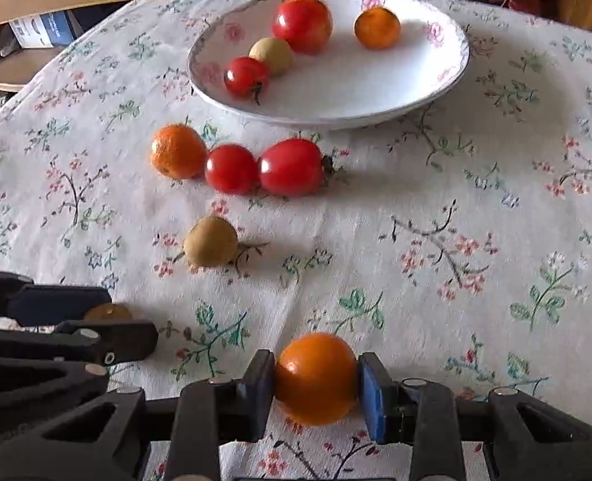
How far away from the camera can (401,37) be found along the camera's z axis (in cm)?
28.1

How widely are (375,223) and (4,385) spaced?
17.7 centimetres

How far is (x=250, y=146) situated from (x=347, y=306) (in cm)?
12.0

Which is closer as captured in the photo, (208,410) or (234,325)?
(208,410)

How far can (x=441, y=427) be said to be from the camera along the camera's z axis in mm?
73

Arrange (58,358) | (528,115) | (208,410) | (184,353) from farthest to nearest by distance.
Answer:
(528,115) > (184,353) > (58,358) > (208,410)

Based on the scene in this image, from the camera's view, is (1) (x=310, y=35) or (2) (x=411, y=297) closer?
(2) (x=411, y=297)

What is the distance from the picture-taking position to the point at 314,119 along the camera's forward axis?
8.17 inches

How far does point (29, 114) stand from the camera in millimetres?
301

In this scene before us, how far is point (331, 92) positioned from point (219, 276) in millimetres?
140

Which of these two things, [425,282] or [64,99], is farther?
[64,99]

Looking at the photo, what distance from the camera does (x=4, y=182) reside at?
25.8 centimetres

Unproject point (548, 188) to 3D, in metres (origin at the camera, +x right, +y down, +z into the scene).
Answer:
(0.141, -0.031, 0.205)

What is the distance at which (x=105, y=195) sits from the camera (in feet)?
0.800

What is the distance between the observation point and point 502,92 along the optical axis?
9.95 inches

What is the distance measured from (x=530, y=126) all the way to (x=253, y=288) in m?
0.199

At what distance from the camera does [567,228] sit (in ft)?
0.620

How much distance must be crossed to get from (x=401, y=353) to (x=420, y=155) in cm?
11.7

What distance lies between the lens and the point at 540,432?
0.224 ft

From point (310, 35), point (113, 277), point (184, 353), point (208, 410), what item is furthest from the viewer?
point (310, 35)

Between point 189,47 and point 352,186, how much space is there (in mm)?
212

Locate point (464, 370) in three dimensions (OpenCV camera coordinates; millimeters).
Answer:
(71, 54, 161)

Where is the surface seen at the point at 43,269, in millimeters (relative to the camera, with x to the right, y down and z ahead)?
(-151, 15, 218)
